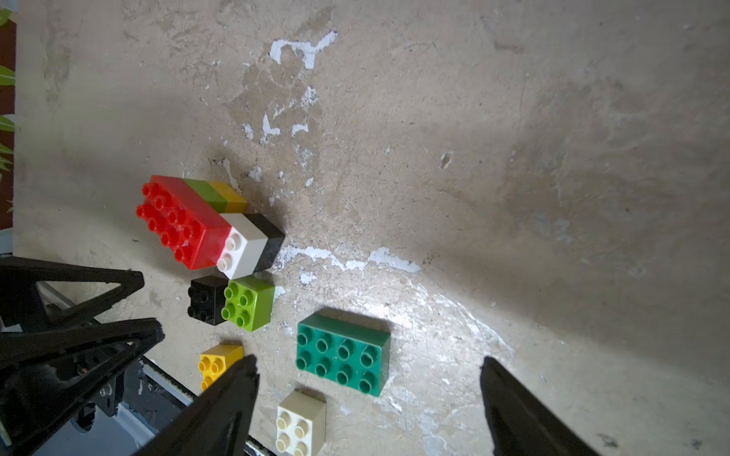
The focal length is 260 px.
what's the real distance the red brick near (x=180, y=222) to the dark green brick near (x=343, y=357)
About 13.3 cm.
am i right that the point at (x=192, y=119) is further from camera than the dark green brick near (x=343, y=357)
yes
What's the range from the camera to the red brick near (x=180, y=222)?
16.6 cm.
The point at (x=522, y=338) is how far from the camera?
Approximately 14.5 cm.
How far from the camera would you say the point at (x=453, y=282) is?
It's about 15.8 cm away.
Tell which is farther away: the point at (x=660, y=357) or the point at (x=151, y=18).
I'd go with the point at (x=151, y=18).
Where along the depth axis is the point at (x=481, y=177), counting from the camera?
14.9 cm.
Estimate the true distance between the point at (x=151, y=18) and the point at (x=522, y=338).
Around 41.9 cm, point to point.
